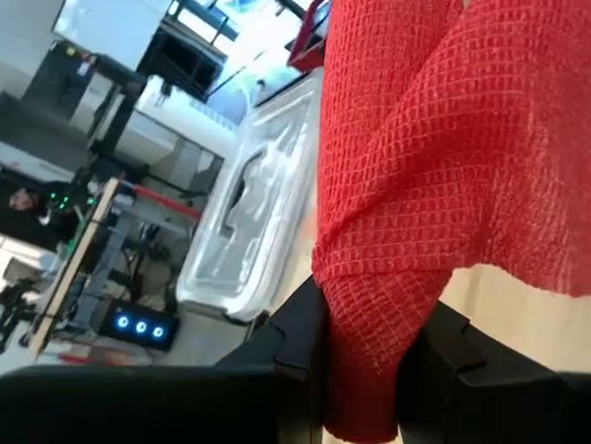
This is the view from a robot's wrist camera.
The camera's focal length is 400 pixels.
Which is more close to camera, point <184, 17> or point <90, 170>?

Point <90, 170>

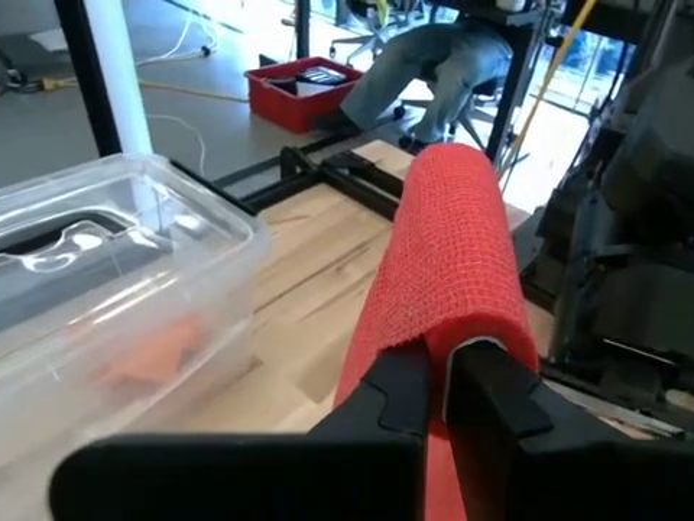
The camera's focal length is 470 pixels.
Which is more close to camera, point <579, 91> or point <599, 423>?

Point <599, 423>

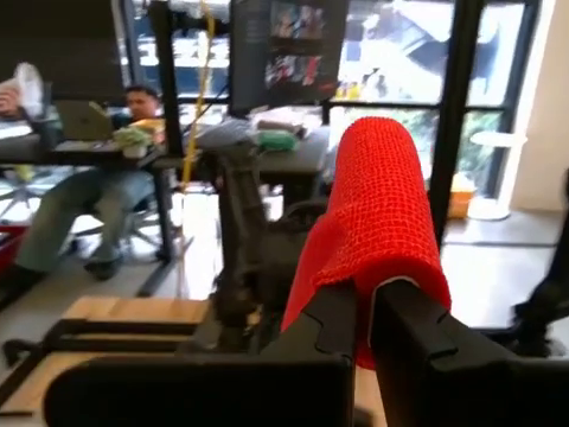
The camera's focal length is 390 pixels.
Which is more close to camera, point <550, 94> or point <345, 262>?

Point <345, 262>

